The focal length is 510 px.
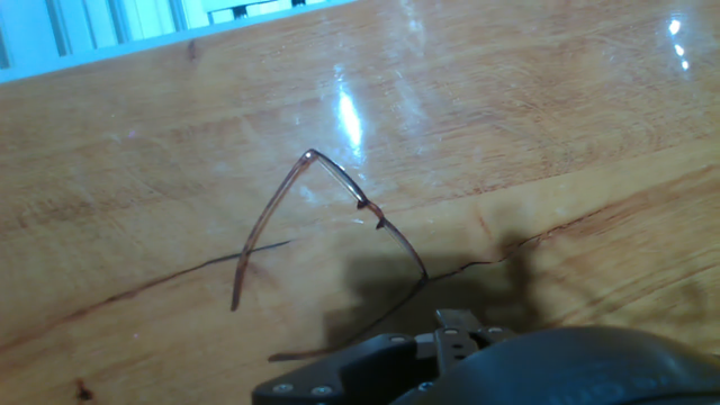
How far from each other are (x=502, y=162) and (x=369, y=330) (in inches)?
6.56

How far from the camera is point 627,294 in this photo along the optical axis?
15.83 inches

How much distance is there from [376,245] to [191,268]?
14.3 cm

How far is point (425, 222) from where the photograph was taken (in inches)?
15.59

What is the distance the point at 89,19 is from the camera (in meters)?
0.387

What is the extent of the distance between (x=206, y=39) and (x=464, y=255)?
0.257 meters

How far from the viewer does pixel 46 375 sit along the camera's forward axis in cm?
39.4

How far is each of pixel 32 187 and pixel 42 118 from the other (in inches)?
2.07

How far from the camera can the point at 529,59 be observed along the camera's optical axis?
393 mm

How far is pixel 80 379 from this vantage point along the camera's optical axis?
39.5 centimetres

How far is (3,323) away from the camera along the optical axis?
0.391 m

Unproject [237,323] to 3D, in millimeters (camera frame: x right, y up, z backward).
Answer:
(-100, -92, -395)

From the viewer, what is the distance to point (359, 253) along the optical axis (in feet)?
1.298

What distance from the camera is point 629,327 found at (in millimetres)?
402

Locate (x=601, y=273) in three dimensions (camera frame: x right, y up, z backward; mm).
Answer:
(184, -54, -401)

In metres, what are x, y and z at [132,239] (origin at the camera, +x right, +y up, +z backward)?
(-0.180, -0.026, -0.391)

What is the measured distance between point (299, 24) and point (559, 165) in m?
0.228

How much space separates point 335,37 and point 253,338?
0.240 m
